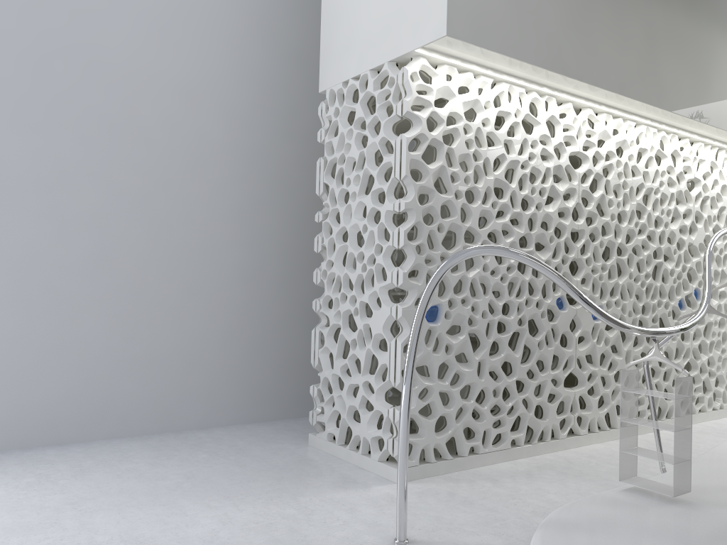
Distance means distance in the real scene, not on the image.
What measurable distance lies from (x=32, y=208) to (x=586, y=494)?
4.82 meters

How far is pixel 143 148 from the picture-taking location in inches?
224

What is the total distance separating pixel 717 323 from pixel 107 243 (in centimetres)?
656

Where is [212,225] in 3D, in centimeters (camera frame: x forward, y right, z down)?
(608, -146, -46)

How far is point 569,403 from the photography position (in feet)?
18.5

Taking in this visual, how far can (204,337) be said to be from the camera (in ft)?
19.8

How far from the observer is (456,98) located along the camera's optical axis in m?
4.84

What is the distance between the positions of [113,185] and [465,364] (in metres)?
3.41

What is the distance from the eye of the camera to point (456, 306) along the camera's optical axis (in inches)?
191

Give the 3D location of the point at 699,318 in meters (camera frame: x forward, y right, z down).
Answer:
(4.37, 2.33, 0.32)

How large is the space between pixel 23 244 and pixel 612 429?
217 inches

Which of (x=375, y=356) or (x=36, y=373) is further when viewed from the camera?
(x=36, y=373)

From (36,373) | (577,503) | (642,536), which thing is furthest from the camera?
(36,373)

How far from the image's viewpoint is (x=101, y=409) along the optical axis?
5.49m

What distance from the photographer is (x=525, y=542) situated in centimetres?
351

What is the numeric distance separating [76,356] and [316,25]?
4127 millimetres

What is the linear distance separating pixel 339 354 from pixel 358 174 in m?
1.48

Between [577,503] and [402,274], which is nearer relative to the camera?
[577,503]

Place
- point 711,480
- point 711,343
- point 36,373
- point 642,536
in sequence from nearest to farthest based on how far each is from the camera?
1. point 642,536
2. point 711,480
3. point 36,373
4. point 711,343

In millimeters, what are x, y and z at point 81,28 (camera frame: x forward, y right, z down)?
(5402, -2421, -2099)

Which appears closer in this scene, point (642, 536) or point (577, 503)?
point (642, 536)

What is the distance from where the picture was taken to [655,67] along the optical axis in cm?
572

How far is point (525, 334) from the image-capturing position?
209 inches
